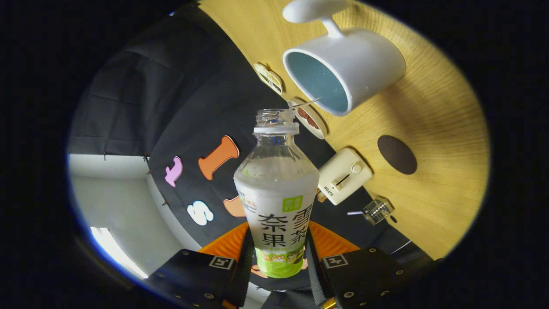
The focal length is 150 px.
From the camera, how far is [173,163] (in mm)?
930

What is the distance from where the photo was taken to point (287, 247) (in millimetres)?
98

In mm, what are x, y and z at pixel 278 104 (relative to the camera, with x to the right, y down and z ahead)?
(19, -300, 713)

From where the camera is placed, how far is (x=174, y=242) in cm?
111.3

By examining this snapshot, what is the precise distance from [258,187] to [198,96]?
108.7cm

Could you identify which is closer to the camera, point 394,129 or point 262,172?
point 262,172

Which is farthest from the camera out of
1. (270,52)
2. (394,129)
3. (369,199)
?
(369,199)

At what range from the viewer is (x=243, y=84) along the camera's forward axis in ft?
2.544

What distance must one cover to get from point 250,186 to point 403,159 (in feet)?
0.907

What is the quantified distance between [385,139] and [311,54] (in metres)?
0.233

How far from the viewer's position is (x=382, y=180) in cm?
33.8

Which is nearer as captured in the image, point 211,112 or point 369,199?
point 369,199

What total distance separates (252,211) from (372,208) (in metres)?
0.506

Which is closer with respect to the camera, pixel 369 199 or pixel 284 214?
pixel 284 214

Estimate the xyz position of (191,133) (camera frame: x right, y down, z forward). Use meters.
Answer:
(-0.570, -0.168, 0.872)

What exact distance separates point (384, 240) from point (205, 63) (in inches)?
74.28

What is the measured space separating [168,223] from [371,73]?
1892 millimetres

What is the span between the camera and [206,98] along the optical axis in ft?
2.781

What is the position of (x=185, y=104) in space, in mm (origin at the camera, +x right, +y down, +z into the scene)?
(-682, -452, 906)

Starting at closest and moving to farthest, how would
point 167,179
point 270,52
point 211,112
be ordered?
1. point 270,52
2. point 211,112
3. point 167,179

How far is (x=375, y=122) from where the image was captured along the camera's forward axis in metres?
0.207

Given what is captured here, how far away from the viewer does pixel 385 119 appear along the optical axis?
0.577ft

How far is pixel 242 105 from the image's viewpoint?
76.9 cm
